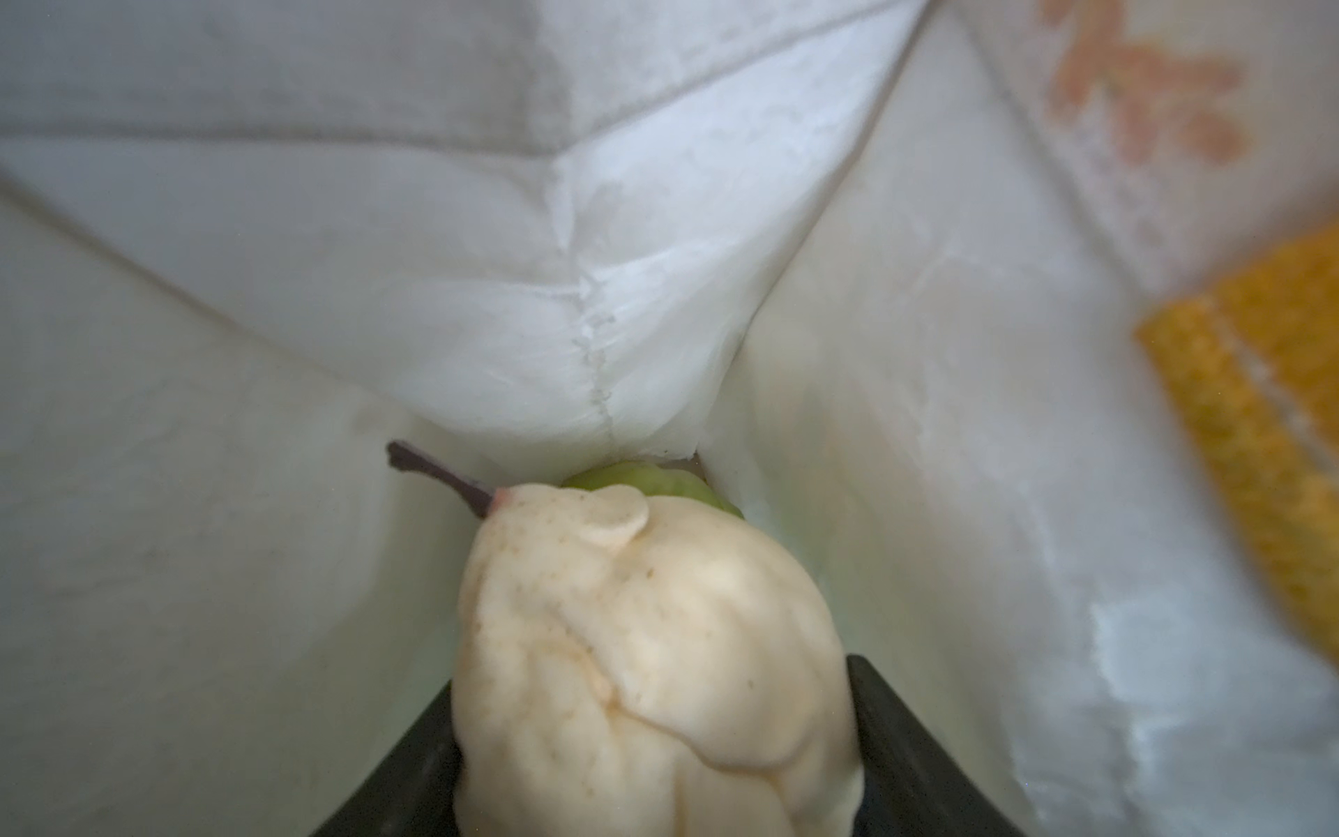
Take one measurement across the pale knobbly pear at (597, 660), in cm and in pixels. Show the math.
True size ≈ 6.3 cm
Edge pixels: (457, 660), (844, 660)
Size in the image = 844 − 457 = 387 px
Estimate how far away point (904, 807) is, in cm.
7.0
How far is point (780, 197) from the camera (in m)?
0.072
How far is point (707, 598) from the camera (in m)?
0.072
